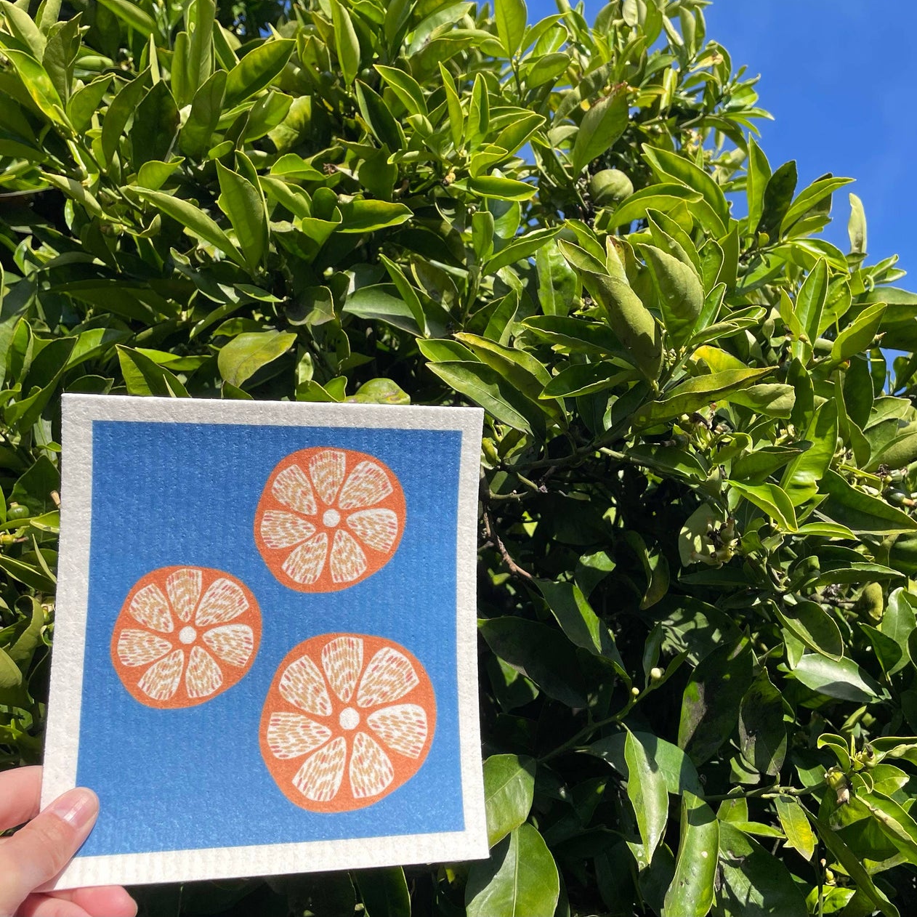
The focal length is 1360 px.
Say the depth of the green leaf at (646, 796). 32.2 in
